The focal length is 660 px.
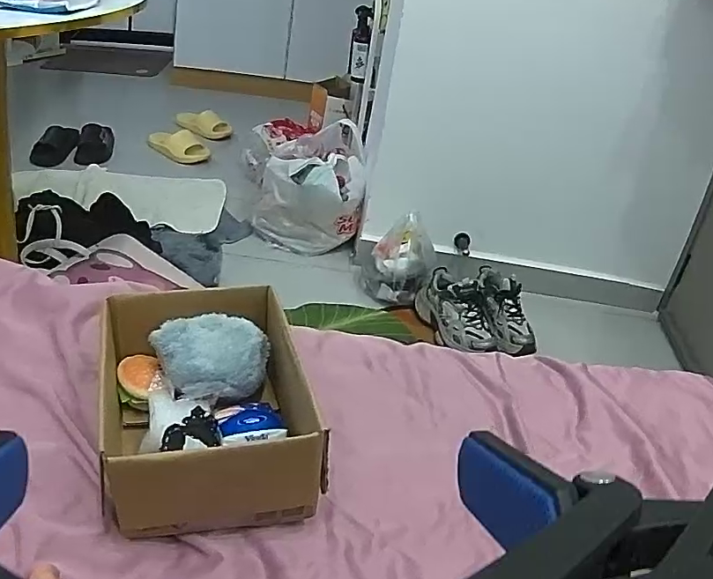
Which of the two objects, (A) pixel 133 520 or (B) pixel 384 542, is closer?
(A) pixel 133 520

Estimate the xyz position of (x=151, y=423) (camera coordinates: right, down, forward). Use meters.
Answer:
(-0.165, 0.111, 0.509)

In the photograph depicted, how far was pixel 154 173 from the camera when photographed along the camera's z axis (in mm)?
1952

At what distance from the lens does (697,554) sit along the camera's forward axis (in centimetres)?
7.5

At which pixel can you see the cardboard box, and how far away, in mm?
(212, 486), 433 mm

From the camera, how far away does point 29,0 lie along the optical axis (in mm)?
779

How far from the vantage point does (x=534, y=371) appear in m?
0.71

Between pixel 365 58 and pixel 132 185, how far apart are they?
76.7 cm

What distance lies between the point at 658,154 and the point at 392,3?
0.78 m

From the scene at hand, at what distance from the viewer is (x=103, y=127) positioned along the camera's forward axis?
2013 millimetres

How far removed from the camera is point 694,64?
142.0 cm

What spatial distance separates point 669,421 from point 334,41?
7.455 ft

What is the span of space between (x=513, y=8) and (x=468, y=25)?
11.5 centimetres

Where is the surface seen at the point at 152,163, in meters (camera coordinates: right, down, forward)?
(-0.644, -0.406, 1.998)

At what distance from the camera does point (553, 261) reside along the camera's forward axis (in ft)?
5.71

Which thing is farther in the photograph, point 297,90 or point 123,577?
point 297,90

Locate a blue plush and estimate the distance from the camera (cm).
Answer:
(211, 350), 53.2 cm

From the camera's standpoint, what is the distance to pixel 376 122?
158.6 centimetres
